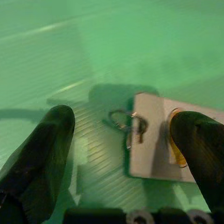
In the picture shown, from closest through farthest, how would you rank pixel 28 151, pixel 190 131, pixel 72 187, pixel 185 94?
pixel 28 151
pixel 190 131
pixel 72 187
pixel 185 94

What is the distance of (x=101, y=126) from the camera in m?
0.124

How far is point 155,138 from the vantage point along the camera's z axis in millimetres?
112

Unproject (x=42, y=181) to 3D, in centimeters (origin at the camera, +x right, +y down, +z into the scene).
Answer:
(-2.3, 2.3, 6.3)

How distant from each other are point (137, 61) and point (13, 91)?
0.302ft

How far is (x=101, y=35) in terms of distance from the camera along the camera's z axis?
14.9 cm

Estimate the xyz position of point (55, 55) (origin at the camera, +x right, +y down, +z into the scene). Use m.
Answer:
(-0.041, -0.041, 0.136)

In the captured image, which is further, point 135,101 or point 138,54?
point 138,54

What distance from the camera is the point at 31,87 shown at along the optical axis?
0.126 metres

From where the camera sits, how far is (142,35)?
0.157 metres

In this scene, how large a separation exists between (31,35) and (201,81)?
5.44 inches

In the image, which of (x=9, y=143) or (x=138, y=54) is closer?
(x=9, y=143)

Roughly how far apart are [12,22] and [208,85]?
0.161 m

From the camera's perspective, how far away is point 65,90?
0.423ft

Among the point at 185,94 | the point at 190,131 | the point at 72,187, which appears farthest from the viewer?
the point at 185,94

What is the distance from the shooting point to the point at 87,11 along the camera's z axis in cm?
15.2

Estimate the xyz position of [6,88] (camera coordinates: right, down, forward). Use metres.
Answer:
(-0.069, -0.016, 0.122)

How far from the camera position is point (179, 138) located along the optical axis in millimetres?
98

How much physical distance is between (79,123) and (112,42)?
0.234 feet

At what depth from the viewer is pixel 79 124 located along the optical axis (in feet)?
0.403

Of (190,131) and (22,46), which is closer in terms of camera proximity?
(190,131)

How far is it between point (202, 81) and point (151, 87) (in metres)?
0.048
